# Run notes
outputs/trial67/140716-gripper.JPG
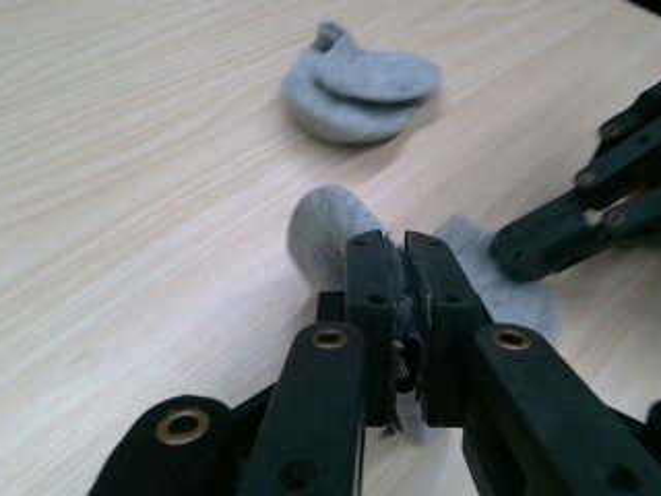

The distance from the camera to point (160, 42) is 0.282 metres.
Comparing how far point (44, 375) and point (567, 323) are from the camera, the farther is point (567, 323).
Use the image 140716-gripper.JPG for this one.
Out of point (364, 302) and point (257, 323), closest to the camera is point (364, 302).
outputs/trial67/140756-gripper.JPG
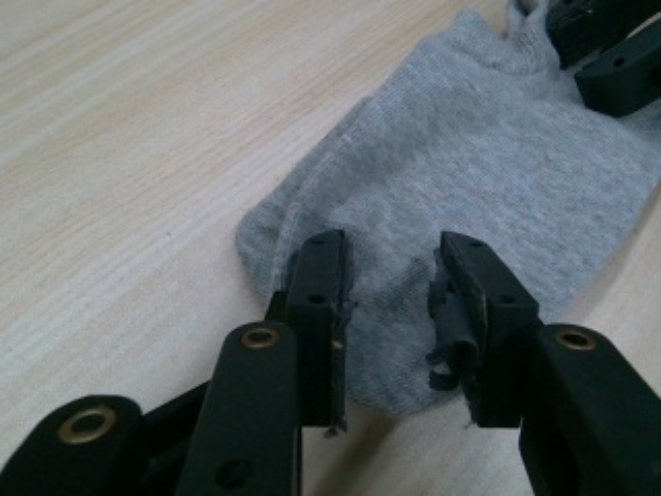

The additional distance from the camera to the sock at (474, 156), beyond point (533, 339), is 0.057 metres.
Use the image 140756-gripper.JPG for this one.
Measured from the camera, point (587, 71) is 0.136 metres away.
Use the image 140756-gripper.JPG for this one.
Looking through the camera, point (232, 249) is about 0.121 metres away.
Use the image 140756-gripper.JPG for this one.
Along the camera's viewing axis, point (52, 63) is 0.147 metres out.
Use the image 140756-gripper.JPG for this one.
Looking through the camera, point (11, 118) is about 0.136 metres away.
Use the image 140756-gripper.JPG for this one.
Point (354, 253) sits 0.100 metres from the camera.
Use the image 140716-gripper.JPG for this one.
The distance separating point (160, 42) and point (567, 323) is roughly 0.278 metres.
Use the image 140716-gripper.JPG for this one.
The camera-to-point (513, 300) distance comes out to 0.179 metres.
